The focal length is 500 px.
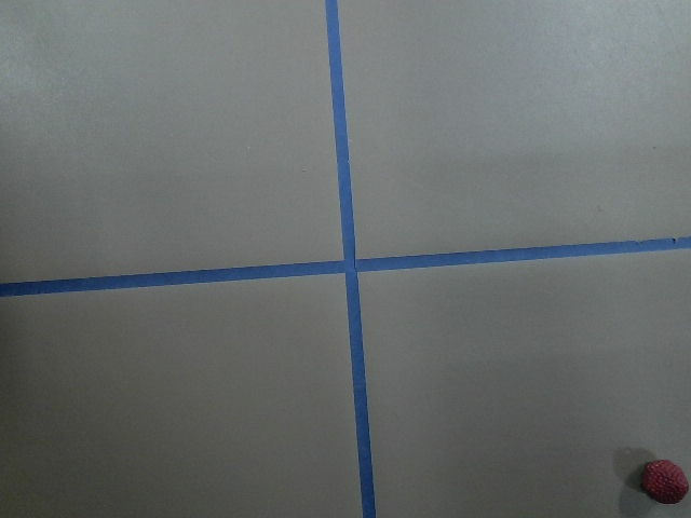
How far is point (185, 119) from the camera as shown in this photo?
397mm

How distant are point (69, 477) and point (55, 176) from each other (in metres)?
0.228

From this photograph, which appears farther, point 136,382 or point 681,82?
point 681,82

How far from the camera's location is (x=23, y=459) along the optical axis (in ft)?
1.217

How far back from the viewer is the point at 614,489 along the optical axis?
0.389 m

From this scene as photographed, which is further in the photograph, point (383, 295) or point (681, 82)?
point (681, 82)

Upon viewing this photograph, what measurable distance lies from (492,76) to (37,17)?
14.54 inches

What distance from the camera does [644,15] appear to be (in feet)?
1.385

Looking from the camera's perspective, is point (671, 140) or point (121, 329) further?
point (671, 140)

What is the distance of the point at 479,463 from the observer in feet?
1.264

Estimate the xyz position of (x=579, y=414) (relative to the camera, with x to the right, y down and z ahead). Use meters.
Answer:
(0.182, 0.120, 0.392)

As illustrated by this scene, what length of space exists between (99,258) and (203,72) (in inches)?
6.57

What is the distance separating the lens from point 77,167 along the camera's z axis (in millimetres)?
390

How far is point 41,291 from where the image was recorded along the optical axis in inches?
15.00

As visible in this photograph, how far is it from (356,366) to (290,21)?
0.282m

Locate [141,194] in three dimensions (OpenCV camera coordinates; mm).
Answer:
(-159, -52, 391)

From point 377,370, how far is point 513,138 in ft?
0.710

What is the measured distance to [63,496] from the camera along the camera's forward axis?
1.214 feet

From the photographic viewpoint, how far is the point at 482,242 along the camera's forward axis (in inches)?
15.75

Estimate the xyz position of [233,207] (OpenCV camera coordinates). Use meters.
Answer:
(-0.088, -0.043, 0.393)

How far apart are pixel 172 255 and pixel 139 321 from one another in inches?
2.19
